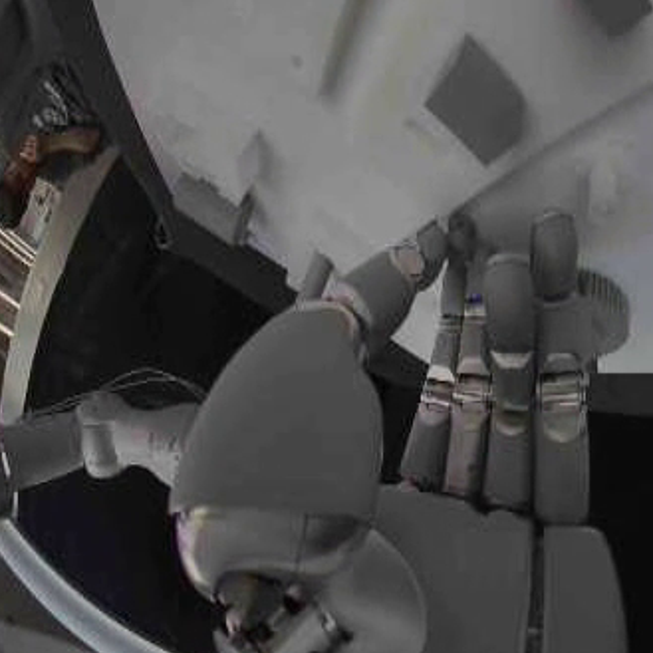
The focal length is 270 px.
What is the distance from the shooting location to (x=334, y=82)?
88 mm

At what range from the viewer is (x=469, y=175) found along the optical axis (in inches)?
3.12

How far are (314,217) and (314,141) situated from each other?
0.051 m

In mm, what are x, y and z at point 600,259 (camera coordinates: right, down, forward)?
(110, -24, 70)

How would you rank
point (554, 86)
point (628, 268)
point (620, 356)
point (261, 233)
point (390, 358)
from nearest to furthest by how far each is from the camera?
point (554, 86) < point (628, 268) < point (620, 356) < point (261, 233) < point (390, 358)

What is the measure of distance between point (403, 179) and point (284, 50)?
6.2cm

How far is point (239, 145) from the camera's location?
132 millimetres

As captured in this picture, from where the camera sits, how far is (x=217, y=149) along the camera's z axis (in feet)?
0.446

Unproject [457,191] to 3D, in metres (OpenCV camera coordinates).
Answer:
(0.048, -0.042, 0.089)

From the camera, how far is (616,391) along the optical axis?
0.453 ft

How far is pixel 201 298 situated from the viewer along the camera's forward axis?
2.140ft

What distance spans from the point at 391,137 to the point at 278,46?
51 millimetres

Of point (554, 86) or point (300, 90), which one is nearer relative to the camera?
point (554, 86)

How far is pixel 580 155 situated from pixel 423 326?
0.202 metres

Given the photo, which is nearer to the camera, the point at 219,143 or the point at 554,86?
the point at 554,86

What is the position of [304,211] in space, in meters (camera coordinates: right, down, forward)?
(-0.016, -0.063, 0.180)

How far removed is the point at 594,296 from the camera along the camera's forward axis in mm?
76

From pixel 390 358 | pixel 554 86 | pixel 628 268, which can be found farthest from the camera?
pixel 390 358

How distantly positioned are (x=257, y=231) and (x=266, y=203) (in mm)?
61

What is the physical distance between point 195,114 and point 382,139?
0.111 metres

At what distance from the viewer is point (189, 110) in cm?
12.7

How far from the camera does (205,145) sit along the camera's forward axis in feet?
0.463

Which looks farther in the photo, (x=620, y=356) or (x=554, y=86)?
(x=620, y=356)
